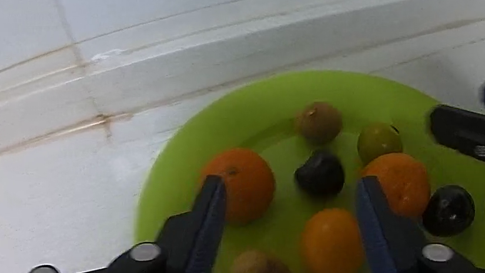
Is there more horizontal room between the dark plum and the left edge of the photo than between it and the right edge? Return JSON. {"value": "yes"}
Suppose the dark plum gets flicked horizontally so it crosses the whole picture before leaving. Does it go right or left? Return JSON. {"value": "left"}
